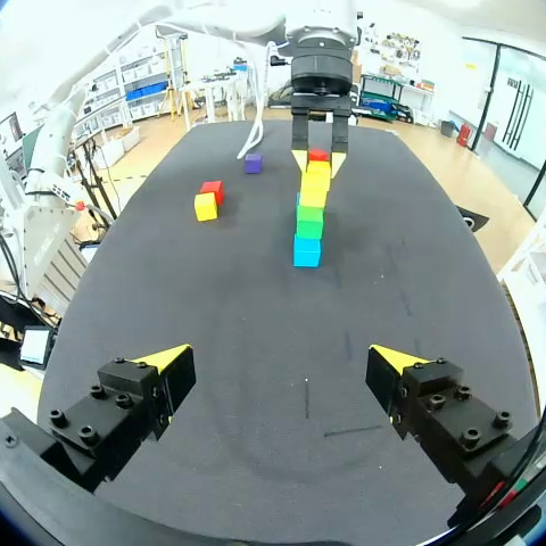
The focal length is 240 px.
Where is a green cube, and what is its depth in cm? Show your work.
Location: (308, 215)
Opposite edges: (308, 238), (311, 208)
Span in the image = √((311 - 308)² + (238 - 208)²) = 30 px
Physical span ≈ 3.6 cm
Distance = focal length · physical span / span in the image = 240 · 3.6 / 30 = 28.8 cm
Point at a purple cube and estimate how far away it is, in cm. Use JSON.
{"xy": [253, 162], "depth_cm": 42.8}
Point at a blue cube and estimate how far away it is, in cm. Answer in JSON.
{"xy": [306, 256], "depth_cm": 28.9}
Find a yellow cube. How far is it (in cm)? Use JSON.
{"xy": [205, 201], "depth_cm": 33.6}
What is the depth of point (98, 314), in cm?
23.9
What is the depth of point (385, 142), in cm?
60.2
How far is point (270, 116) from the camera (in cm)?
300.2
